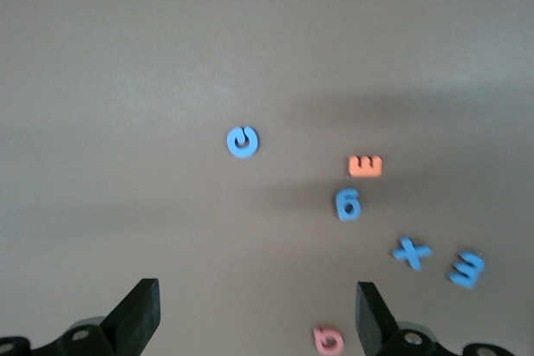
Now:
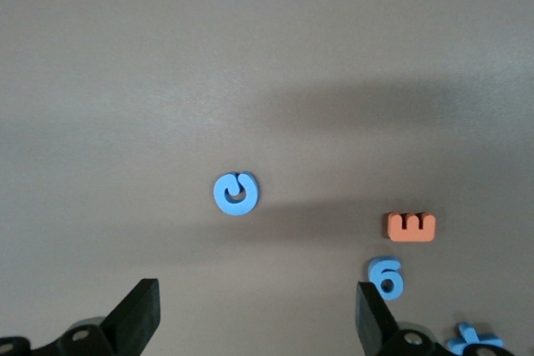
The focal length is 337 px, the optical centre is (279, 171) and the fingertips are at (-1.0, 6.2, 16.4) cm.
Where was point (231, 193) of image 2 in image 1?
[239, 141]
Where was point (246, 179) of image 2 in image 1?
[250, 132]
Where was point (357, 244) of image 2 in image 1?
[327, 178]
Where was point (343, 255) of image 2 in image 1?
[317, 186]
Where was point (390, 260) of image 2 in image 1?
[351, 190]
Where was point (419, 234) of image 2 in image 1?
[370, 171]
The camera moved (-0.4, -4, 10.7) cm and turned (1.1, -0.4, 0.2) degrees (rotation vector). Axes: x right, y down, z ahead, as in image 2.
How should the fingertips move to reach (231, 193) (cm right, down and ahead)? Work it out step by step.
In image 1: (239, 141)
Lens distortion: small
Corrected for the turn = (239, 141) rotated by (-1.1, 0.4, -0.2) degrees = (241, 148)
Shift in y = 148 - 193 = -45 px
Pixels from centre = 148 - 171 = -23 px
Depth = (focal length × move down - pixels from centre × move ahead) / shift = (337 × (-4) - (-23) × 10.7) / (-45) = (-1348 - (-246.1)) / (-45) = -1101.9 / (-45) = 24.5 cm
Right of the camera = (x - centre x) × depth / focal length = (231 - 279) × 24.5 / 337 = -3.5 cm
Down from the camera = (y - centre y) × depth / focal length = (193 - 171) × 24.5 / 337 = 1.6 cm
From the fingertips = (right, down, depth) - fingertips = (-3.5, 1.6, 24.5) - (-1.0, 6.2, 16.4) = (-2.5, -4.6, 8.1) cm
Is that point where the fingertips would close? no
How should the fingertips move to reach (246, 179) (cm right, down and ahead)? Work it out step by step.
In image 1: (250, 132)
Lens distortion: small
Corrected for the turn = (250, 132) rotated by (-1.1, 0.4, -0.2) degrees = (252, 139)
Shift in y = 139 - 179 = -40 px
Pixels from centre = 139 - 171 = -32 px
Depth = (focal length × move down - pixels from centre × move ahead) / shift = (337 × (-4) - (-32) × 10.7) / (-40) = (-1348 - (-342.4)) / (-40) = -1005.6 / (-40) = 25.1 cm
Right of the camera = (x - centre x) × depth / focal length = (246 - 279) × 25.1 / 337 = -2.5 cm
Down from the camera = (y - centre y) × depth / focal length = (179 - 171) × 25.1 / 337 = 0.6 cm
From the fingertips = (right, down, depth) - fingertips = (-2.5, 0.6, 25.1) - (-1.0, 6.2, 16.4) = (-1.5, -5.6, 8.7) cm
Is that point where the fingertips would close? no
